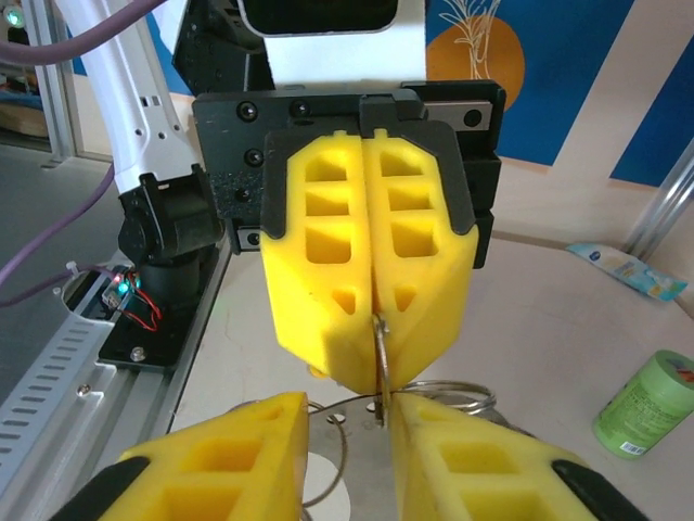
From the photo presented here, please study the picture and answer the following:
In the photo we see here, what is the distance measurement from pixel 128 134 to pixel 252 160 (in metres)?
0.27

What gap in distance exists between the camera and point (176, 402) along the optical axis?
0.37 m

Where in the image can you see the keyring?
(381, 345)

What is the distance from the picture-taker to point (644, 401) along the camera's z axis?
38.1 centimetres

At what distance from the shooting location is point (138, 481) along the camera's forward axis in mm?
58

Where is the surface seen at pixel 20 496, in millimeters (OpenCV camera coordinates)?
(-221, 161, 288)

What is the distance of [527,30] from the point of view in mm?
589

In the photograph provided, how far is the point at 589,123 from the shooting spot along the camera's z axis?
0.67m

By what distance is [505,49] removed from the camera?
603 millimetres

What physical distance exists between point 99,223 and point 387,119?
1.772ft

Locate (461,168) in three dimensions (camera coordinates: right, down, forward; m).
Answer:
(0.030, -0.023, 0.109)

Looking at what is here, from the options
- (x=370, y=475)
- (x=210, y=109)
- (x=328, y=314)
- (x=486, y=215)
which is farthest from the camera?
(x=370, y=475)

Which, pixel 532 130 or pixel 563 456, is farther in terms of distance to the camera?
pixel 532 130

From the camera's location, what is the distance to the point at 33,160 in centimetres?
63.6

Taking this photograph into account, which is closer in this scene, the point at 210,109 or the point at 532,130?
the point at 210,109

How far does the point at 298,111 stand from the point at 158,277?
0.33 m

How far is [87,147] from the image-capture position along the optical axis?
0.68 meters

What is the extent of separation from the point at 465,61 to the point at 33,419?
0.65 metres
